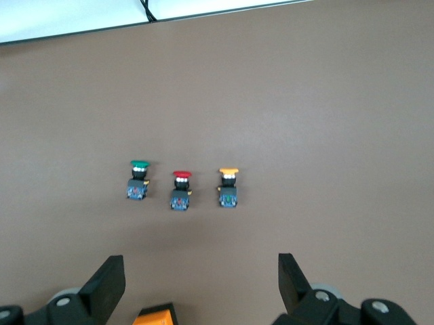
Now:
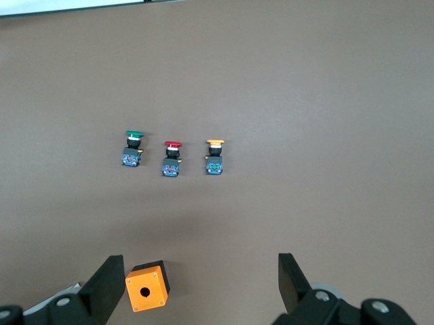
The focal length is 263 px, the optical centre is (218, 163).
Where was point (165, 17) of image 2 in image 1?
[172, 37]
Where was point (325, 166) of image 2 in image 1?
[353, 196]
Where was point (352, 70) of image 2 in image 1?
[380, 87]
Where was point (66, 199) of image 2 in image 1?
[67, 235]
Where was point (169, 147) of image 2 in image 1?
[178, 178]
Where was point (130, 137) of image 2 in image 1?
[135, 167]
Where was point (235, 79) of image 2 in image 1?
[249, 101]
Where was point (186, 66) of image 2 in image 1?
[195, 89]
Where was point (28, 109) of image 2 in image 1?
[28, 139]
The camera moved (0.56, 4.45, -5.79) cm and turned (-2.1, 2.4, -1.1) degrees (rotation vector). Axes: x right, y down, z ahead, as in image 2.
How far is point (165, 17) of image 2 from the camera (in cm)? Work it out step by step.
In image 1: (172, 37)
Lens distortion: small
With the camera's turn undone = (172, 37) rotated by (2.1, -2.4, 1.1) degrees = (162, 23)
Parallax in y = 23 - 17 = 6 px, too small to triangulate
Depth ≈ 59.4 cm
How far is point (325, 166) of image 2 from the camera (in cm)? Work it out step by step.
In image 1: (353, 196)
Lens distortion: small
With the camera's turn undone = (353, 196) rotated by (2.1, -2.4, 1.1) degrees = (338, 188)
Parallax in y = 188 - 166 = 22 px
Pixels from centre = 188 - 163 = 25 px
Depth = (focal length * move down - pixels from centre * move ahead) / parallax = (263 * 4.45 - 25 * (-5.79)) / 22 = (1170.35 - (-144.75)) / 22 = 1315.1 / 22 = 59.8 cm
